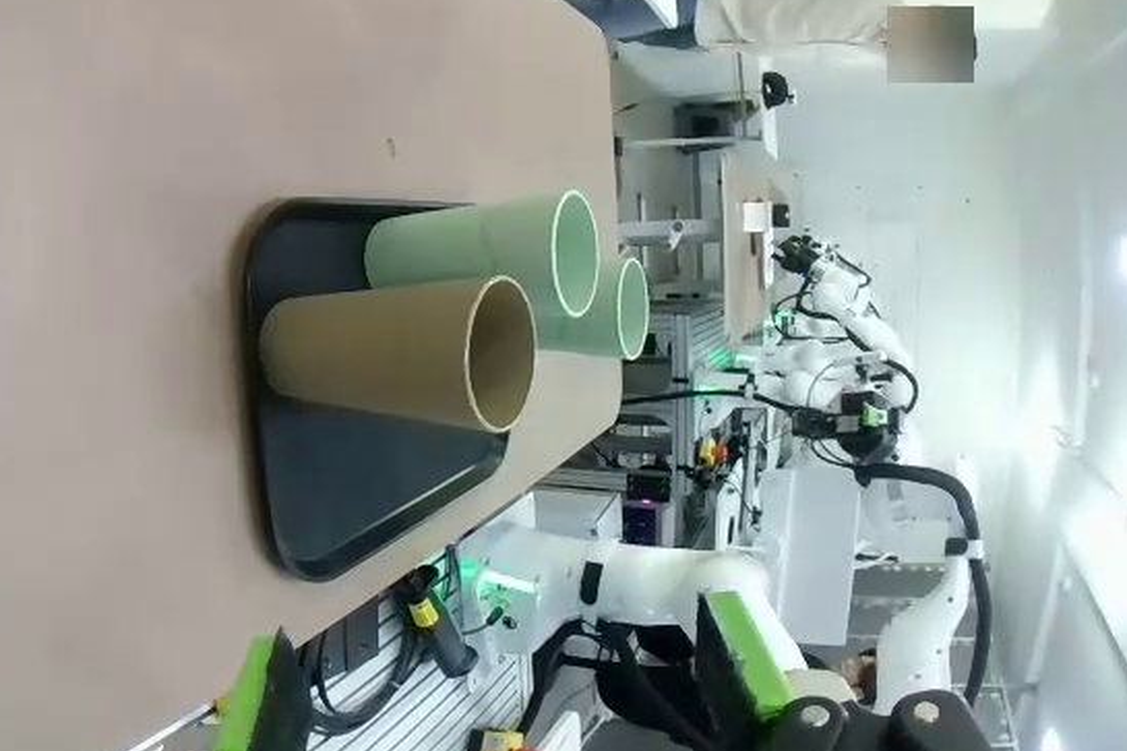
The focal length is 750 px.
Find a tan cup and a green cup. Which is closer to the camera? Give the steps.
Tan cup: at (439, 354), depth ≈ 38.1 cm
Green cup: at (536, 241), depth ≈ 47.2 cm
Compare the depths: 38.1 < 47.2
Answer: tan cup
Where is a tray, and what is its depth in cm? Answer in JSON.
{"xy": [348, 481], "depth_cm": 53.8}
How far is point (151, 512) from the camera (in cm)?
37.8
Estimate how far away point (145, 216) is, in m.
0.371
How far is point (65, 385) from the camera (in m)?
0.329
